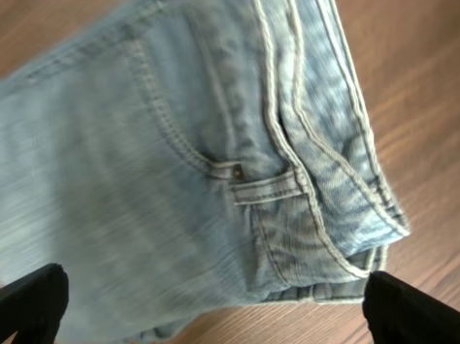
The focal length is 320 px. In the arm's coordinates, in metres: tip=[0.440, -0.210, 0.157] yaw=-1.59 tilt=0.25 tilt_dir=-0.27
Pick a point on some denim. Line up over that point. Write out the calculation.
Denim: pixel (169, 92)
Spot straight below the gripper: (204, 170)
Error right in the picture ≈ -0.026 m
Error up in the picture ≈ 0.060 m
Picture right, in the arm's axes = (cos(yaw), sin(yaw)) = (cos(-1.59), sin(-1.59)) = (-0.019, -1.000)
Picture up, in the arm's axes = (-sin(yaw), cos(yaw)) = (1.000, -0.019)
Move = error right × picture right + error up × picture up = -0.026 × (-0.019, -1.000) + 0.060 × (1.000, -0.019) = (0.060, 0.025) m
New position = tip + move = (0.440, -0.210) + (0.060, 0.025) = (0.500, -0.185) m
Distance to move = √(0.060² + 0.025²) = 0.065 m
Lined up before moving (within 0.02 m)? 0.065 ≥ 0.02, so no
